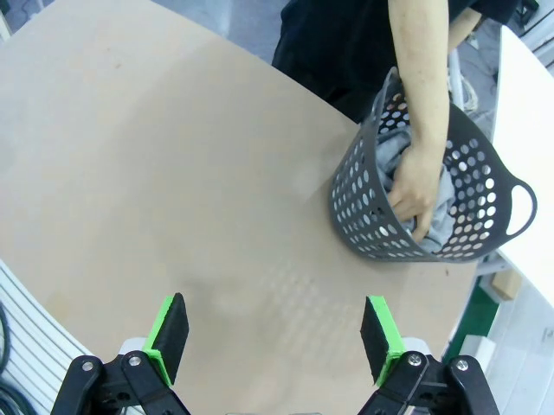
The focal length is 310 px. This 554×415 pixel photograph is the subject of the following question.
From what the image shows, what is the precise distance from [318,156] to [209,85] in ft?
0.77

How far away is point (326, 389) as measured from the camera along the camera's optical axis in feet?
1.42

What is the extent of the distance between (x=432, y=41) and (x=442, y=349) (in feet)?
1.68

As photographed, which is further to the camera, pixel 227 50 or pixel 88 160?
pixel 227 50

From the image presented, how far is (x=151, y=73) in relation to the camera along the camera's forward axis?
504mm

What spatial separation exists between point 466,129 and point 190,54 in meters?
0.50

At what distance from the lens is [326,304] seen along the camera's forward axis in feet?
1.53

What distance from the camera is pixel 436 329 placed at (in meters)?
0.50

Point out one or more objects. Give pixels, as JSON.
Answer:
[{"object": "black mesh basket", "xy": [363, 220]}]

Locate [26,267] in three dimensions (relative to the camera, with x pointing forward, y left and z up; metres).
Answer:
(0.373, 0.393, -0.081)

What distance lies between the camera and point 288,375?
1.398ft

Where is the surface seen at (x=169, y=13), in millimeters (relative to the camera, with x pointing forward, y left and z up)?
(550, 234, 439)

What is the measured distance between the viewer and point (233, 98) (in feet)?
1.72

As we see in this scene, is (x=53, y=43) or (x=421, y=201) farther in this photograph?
(x=53, y=43)

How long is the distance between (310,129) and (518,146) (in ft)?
2.23

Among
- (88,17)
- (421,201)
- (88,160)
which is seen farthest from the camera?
(88,17)

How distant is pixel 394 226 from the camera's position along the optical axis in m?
0.33

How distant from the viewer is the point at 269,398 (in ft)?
1.35
